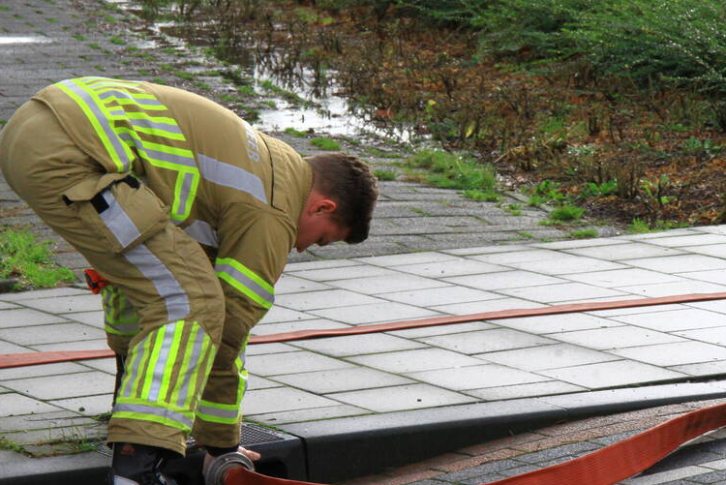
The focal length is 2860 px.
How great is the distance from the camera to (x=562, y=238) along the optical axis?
1717 cm

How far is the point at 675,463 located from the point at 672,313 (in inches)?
147

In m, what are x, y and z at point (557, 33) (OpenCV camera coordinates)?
(1.91, -2.06, 28.11)

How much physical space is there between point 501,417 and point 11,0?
28.2 m

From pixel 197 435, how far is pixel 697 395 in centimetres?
251

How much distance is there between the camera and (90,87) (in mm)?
8377

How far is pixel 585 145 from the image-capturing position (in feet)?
73.9

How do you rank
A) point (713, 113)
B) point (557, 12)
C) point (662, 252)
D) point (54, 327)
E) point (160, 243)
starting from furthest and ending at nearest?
point (557, 12) → point (713, 113) → point (662, 252) → point (54, 327) → point (160, 243)

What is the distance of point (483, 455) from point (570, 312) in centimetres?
365

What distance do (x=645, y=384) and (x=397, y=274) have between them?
428 cm

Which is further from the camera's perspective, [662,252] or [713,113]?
[713,113]

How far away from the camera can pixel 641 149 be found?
864 inches

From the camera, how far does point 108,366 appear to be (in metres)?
11.2

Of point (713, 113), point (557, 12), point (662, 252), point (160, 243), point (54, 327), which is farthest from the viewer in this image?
point (557, 12)

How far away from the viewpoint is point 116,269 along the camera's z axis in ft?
27.3

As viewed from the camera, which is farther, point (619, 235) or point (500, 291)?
point (619, 235)

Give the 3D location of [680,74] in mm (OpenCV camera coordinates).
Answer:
(2824, -1501, 25445)

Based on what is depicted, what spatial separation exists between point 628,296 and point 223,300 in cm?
590

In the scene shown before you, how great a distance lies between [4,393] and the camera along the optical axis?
408 inches

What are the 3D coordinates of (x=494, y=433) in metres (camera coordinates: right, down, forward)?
(0.46, 0.66, 9.94)

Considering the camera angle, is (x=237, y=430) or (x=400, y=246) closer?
(x=237, y=430)

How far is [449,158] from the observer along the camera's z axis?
21.8 m

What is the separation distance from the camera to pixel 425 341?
40.0ft
